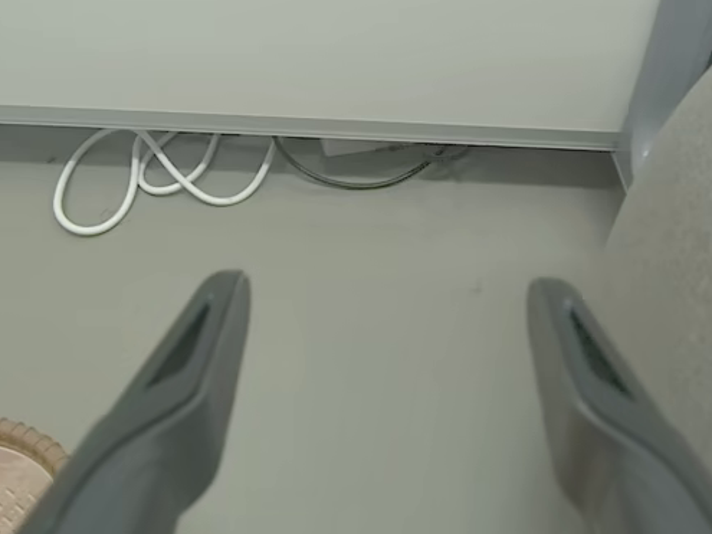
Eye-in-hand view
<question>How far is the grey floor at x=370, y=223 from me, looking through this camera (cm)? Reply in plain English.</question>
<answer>The z-distance from the camera to the grey floor at x=370, y=223 is 64.5 cm.</answer>
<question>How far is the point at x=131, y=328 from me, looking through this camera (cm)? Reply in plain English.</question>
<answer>The z-distance from the camera to the point at x=131, y=328 is 56.3 cm.</answer>
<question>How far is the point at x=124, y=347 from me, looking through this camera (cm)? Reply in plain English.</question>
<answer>The z-distance from the camera to the point at x=124, y=347 is 55.1 cm.</answer>
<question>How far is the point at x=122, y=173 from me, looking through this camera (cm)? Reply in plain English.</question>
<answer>The z-distance from the camera to the point at x=122, y=173 is 68.9 cm.</answer>
